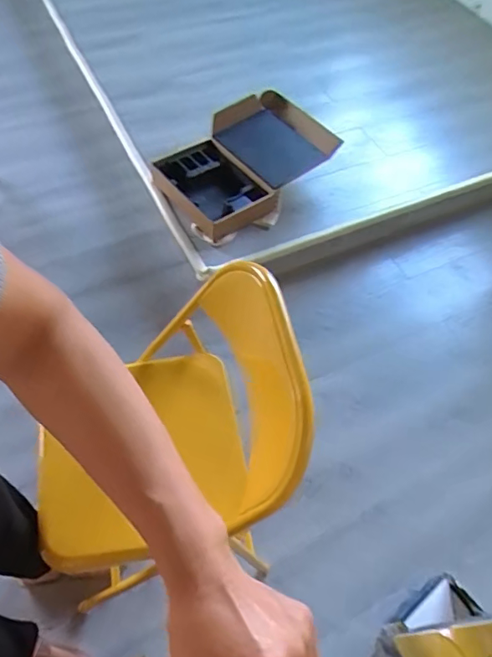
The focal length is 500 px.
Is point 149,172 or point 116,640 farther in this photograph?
point 149,172

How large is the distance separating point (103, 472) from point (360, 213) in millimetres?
1578

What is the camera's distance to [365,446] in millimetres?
1385

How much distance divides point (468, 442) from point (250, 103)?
4.768 feet

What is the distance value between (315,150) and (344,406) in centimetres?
89.4

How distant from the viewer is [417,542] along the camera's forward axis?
1.256m

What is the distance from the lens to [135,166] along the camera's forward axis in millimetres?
1864

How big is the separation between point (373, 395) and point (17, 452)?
3.205 feet

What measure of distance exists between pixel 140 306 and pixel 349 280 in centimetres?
70.2

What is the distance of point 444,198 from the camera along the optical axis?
1786 mm

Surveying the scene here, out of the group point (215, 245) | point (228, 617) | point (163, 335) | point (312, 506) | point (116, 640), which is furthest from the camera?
point (215, 245)

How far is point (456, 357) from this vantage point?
1.566 m

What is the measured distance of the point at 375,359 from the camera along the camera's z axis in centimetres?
155.0

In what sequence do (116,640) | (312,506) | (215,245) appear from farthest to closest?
(215,245) > (312,506) > (116,640)

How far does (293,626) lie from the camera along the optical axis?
310mm

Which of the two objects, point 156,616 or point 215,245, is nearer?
point 156,616

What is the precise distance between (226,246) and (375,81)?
1144mm

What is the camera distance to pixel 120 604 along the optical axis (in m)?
1.171

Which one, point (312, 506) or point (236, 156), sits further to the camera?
point (236, 156)

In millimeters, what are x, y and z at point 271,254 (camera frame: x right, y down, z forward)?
(82, -238, 1615)

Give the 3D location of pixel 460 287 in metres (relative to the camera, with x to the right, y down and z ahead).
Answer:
(0.714, -0.138, 1.675)

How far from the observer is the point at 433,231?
1785mm

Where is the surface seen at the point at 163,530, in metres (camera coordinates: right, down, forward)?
(-0.053, 0.130, 0.325)
